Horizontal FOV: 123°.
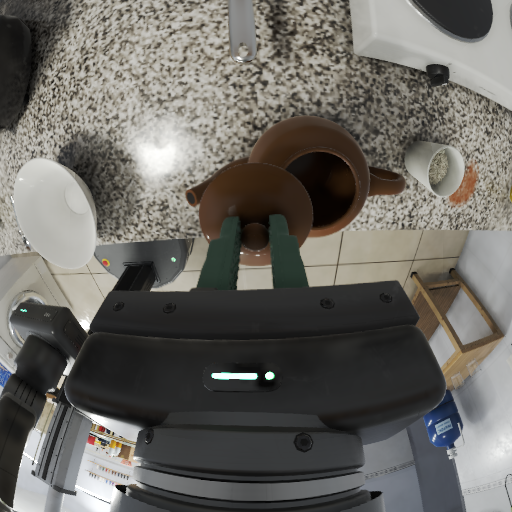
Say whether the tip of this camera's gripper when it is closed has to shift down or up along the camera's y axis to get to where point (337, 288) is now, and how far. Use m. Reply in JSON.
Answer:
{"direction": "down", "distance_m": 0.030}

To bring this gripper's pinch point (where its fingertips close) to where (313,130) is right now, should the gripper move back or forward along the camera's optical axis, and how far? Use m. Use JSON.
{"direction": "forward", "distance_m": 0.030}

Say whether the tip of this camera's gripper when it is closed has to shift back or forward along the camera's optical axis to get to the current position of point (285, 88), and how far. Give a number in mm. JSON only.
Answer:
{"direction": "forward", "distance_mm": 88}

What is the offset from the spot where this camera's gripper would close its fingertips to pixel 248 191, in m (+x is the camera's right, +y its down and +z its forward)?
(-0.004, -0.024, -0.009)

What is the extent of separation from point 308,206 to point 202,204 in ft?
0.251

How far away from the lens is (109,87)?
9.24 inches

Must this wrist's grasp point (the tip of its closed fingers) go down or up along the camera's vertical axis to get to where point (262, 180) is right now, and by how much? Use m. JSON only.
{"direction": "up", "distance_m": 0.031}

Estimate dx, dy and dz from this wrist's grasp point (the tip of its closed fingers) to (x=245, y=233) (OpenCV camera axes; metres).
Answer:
(-0.006, 0.005, -0.015)

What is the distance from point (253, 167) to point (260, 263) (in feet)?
0.256

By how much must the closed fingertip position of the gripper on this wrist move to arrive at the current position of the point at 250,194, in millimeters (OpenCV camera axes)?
(-3, -22, -9)

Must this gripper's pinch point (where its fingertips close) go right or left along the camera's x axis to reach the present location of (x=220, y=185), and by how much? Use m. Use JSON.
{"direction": "left", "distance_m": 0.024}

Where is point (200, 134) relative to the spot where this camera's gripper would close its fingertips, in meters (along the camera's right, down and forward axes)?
(-0.074, -0.144, 0.124)

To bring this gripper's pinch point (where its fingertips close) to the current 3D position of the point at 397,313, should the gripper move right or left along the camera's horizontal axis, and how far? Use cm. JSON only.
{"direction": "right", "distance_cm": 4.5}

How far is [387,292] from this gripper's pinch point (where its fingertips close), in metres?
0.106

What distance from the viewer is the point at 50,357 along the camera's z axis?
1.354 feet

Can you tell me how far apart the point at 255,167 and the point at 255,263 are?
0.078m

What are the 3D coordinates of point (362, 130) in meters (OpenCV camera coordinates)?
(0.148, -0.174, 0.277)

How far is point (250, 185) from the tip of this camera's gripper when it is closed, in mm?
30

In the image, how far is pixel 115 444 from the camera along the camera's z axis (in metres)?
2.358

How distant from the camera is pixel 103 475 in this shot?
11.729 feet
